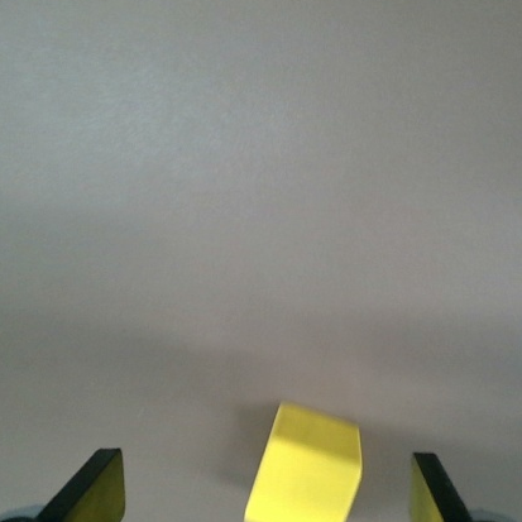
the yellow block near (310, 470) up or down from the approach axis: down
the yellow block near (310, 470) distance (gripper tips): 0.087 m
